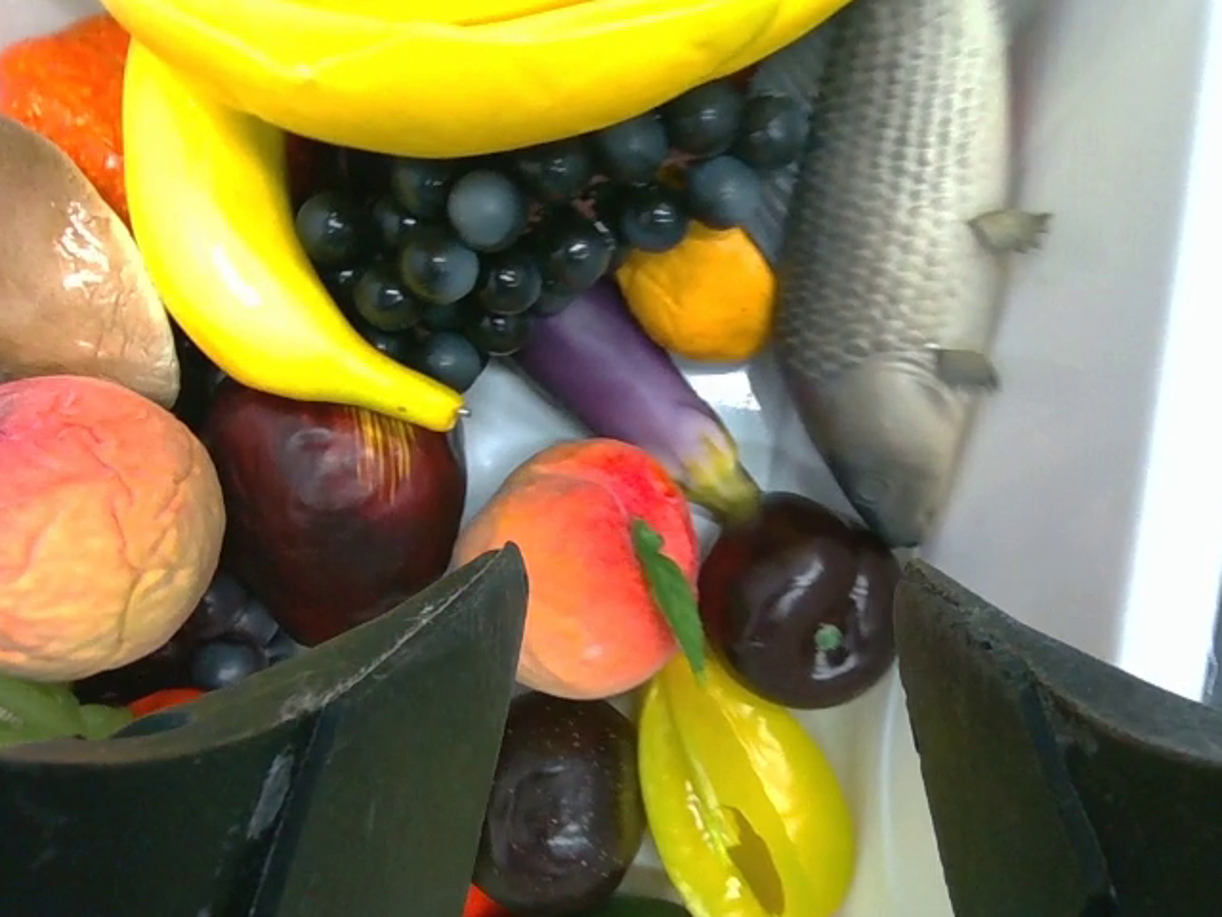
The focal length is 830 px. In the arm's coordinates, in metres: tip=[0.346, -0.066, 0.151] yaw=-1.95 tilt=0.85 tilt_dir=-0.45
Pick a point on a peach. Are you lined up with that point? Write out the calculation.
Peach: pixel (71, 486)
Going straight down, the gripper lands at: (686, 521)
Offset right in the image ~ -0.123 m
Offset up in the image ~ 0.014 m
Image right, in the arm's axes = (cos(yaw), sin(yaw)) = (cos(-1.95), sin(-1.95)) = (-0.370, -0.929)
Image up, in the arm's axes = (-sin(yaw), cos(yaw)) = (0.929, -0.370)
Move = offset right * image right + offset up * image up = -0.123 * (-0.370, -0.929) + 0.014 * (0.929, -0.370) = (0.059, 0.109) m
Target = tip + move = (0.346, -0.066) + (0.059, 0.109) = (0.405, 0.043) m
Length of the move = sqrt(0.059**2 + 0.109**2) = 0.124 m
Lined up (within 0.02 m)? 0.124 >= 0.02, so no
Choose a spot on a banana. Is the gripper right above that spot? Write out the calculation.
Banana: pixel (256, 314)
Going straight down, the gripper lands at: (686, 521)
Offset right in the image ~ -0.101 m
Offset up in the image ~ 0.052 m
Image right, in the arm's axes = (cos(yaw), sin(yaw)) = (cos(-1.95), sin(-1.95)) = (-0.370, -0.929)
Image up, in the arm's axes = (-sin(yaw), cos(yaw)) = (0.929, -0.370)
Move = offset right * image right + offset up * image up = -0.101 * (-0.370, -0.929) + 0.052 * (0.929, -0.370) = (0.086, 0.075) m
Target = tip + move = (0.346, -0.066) + (0.086, 0.075) = (0.432, 0.009) m
Length of the move = sqrt(0.086**2 + 0.075**2) = 0.114 m
Lined up (within 0.02 m)? 0.114 >= 0.02, so no
